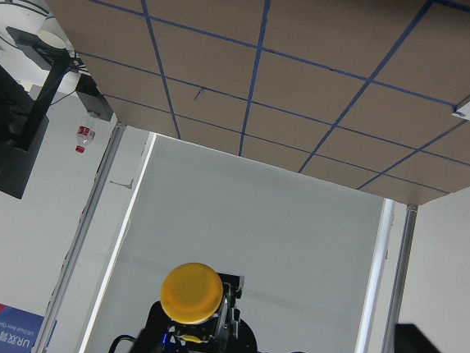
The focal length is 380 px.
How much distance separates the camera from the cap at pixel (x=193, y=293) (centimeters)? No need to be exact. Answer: around 32 centimeters
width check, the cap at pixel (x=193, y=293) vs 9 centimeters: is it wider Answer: no
